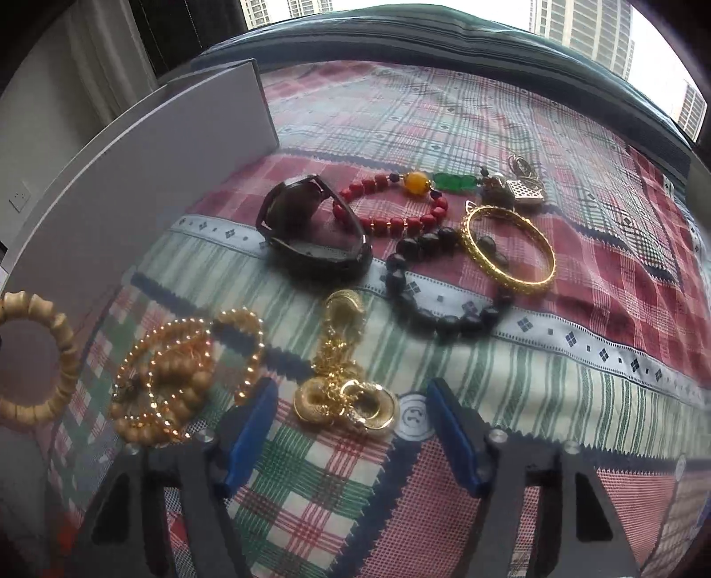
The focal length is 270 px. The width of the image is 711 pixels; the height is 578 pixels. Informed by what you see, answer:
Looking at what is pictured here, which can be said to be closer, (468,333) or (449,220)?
(468,333)

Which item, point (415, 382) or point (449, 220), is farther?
point (449, 220)

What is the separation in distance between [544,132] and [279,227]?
0.330 metres

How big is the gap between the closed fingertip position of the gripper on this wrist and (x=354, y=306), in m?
0.037

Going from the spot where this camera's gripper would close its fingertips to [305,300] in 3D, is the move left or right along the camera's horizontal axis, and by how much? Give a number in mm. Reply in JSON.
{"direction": "left", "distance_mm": 26}

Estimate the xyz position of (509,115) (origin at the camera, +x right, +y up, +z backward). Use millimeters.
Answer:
(197, 237, -233)

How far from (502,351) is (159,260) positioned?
244 mm

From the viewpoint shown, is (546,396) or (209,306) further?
(209,306)

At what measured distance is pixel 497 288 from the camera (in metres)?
0.136

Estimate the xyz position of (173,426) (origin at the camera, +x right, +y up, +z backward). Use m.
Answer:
(-0.093, -0.063, -0.111)

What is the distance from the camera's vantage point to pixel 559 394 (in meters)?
0.103

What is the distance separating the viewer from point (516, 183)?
16.5 cm

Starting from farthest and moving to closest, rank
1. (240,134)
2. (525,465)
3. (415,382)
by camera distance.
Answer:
(240,134) > (415,382) > (525,465)

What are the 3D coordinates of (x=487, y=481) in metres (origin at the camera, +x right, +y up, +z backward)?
(0.038, -0.048, -0.057)

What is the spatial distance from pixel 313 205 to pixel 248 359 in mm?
100

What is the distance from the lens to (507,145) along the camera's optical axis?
0.206 metres

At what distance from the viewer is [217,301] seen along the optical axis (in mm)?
154

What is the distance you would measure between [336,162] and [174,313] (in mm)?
170

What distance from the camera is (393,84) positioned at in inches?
11.43

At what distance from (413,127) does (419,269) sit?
17.8 centimetres

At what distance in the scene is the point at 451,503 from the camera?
91mm

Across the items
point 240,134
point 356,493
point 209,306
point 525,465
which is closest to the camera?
point 525,465

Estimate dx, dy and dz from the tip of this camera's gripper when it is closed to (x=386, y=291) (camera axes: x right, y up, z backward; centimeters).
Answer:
(1.8, 4.5, -1.4)

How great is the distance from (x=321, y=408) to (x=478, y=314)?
0.091m

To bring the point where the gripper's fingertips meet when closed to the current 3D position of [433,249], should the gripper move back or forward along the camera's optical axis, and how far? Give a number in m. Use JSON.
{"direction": "forward", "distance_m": 0.019}

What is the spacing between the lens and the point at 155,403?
115 millimetres

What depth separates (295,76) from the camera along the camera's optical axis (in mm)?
363
